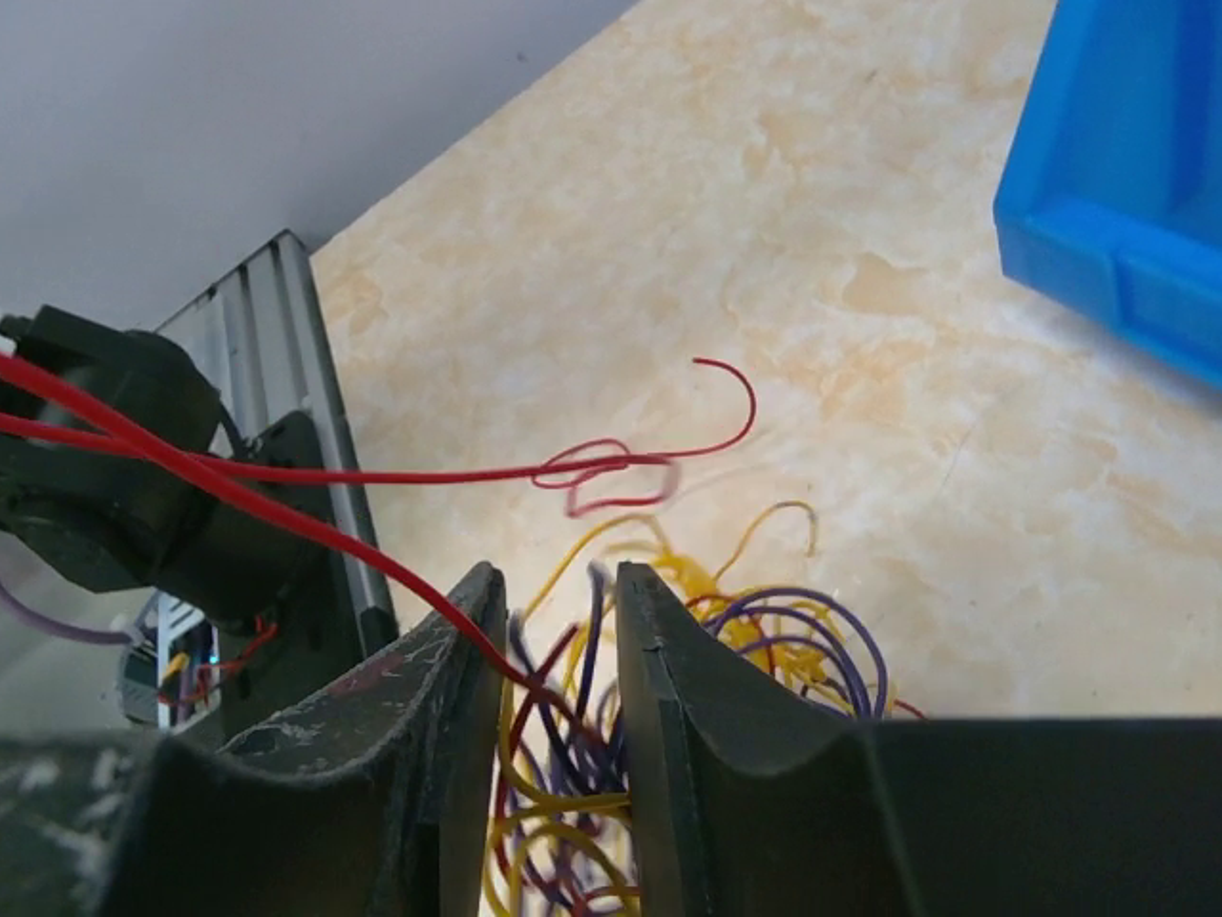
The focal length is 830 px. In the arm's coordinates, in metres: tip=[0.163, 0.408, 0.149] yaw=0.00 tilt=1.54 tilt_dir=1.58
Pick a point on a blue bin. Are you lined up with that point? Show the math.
Blue bin: at (1196, 195)
Spot straight below the gripper: (780, 787)
Error right in the image ≈ 0.174 m
Error up in the image ≈ 0.163 m
Image right, in the arm's axes = (cos(yaw), sin(yaw)) = (cos(0.00), sin(0.00)) = (1.000, 0.000)
Image up, in the arm's axes = (-sin(yaw), cos(yaw)) = (0.000, 1.000)
Move = error right × image right + error up × image up = 0.174 × (1.000, 0.000) + 0.163 × (0.000, 1.000) = (0.174, 0.163) m
Goal = tip + move = (0.163, 0.408) + (0.174, 0.163) = (0.337, 0.571) m
Distance to move = √(0.174² + 0.163²) = 0.238 m
Lined up (within 0.02 m)? 0.238 ≥ 0.02, so no
